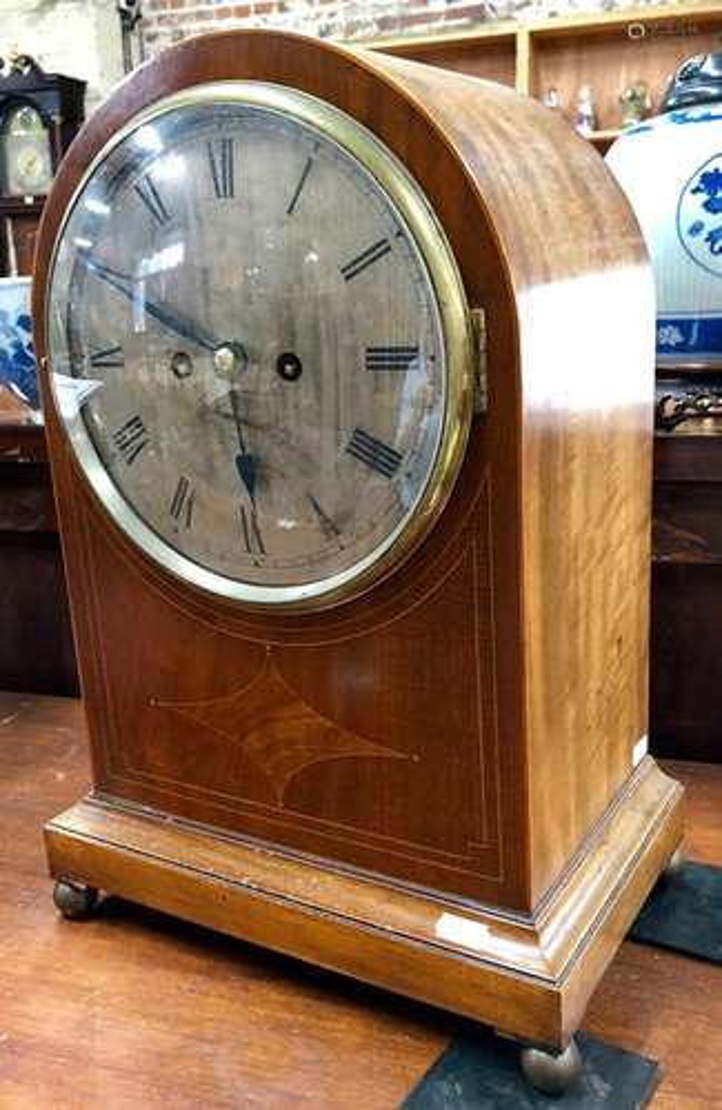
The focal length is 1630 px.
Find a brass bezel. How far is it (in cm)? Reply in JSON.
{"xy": [447, 320], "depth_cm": 62.6}
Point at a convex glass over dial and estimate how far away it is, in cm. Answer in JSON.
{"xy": [261, 345], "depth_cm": 67.8}
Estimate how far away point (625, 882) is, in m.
0.734
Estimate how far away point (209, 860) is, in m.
0.755
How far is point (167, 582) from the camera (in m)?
0.740
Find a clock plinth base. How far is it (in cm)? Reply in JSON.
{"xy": [392, 915], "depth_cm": 70.4}
